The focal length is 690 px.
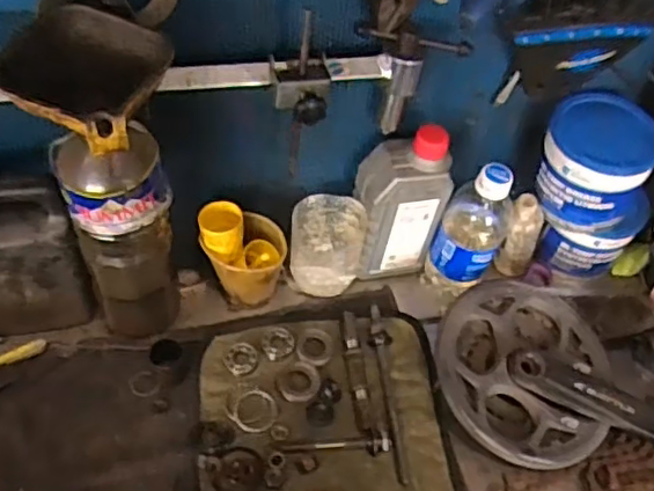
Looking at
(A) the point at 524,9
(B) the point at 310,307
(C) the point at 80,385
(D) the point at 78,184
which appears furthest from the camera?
(B) the point at 310,307

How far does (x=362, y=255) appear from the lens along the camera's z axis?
680 mm

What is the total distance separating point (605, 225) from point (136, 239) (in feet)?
1.513

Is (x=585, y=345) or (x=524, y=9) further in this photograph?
(x=585, y=345)

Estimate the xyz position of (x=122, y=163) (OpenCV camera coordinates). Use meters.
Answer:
(-0.147, -0.059, 0.496)

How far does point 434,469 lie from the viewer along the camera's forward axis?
0.606m

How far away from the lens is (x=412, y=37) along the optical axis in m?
0.551

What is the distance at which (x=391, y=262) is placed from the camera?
0.715m

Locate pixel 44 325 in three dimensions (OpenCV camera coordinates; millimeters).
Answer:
(-265, 76, 648)

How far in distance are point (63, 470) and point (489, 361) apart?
1.296 feet

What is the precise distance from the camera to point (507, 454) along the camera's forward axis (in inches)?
23.74

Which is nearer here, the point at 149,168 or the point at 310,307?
the point at 149,168

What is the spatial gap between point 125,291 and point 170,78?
0.616 feet

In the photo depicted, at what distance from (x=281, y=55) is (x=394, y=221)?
0.211 m

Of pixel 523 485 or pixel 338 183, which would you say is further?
pixel 338 183

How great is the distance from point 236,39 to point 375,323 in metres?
0.304

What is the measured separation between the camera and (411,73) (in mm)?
573

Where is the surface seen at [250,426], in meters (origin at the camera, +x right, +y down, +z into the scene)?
(-0.068, 0.161, 0.612)

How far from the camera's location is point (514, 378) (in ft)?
2.097

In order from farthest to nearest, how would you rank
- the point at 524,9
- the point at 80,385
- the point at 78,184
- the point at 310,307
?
the point at 310,307, the point at 80,385, the point at 524,9, the point at 78,184

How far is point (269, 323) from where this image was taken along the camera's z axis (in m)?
0.676

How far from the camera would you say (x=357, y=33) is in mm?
557

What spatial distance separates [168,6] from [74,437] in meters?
0.371
